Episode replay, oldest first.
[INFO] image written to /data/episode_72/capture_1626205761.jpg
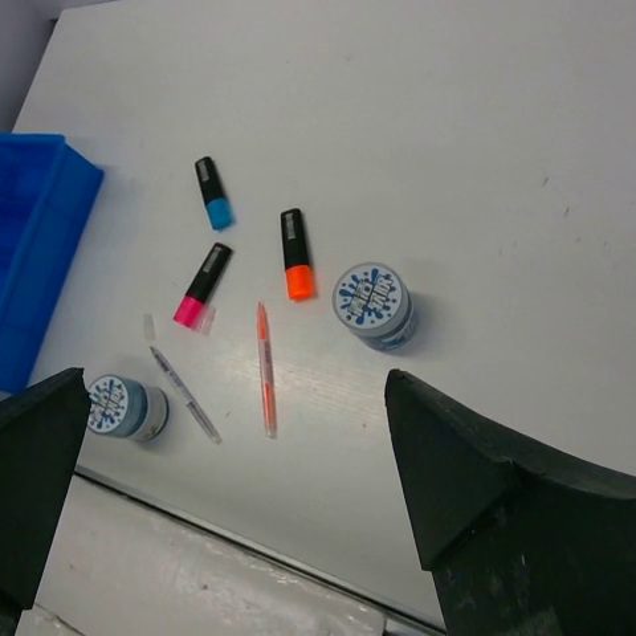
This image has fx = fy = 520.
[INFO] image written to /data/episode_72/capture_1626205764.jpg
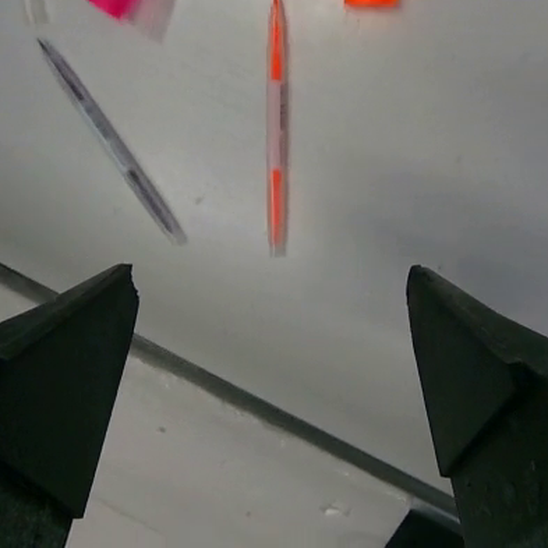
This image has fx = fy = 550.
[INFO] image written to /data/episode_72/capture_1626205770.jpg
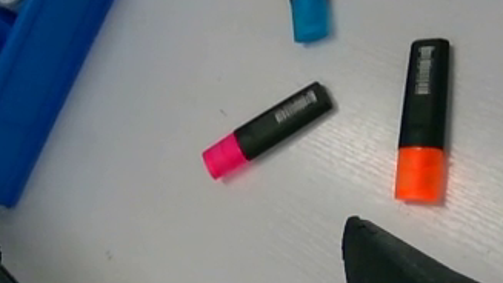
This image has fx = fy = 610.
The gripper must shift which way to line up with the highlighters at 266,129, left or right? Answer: right
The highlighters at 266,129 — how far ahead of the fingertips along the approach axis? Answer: 8.4 in
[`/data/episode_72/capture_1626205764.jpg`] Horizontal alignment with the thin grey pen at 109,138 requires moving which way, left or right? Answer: left
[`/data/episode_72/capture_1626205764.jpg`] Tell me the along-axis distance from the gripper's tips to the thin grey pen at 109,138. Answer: 6.3 in
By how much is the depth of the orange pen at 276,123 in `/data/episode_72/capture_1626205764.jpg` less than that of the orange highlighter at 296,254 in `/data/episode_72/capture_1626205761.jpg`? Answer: 9.9 in
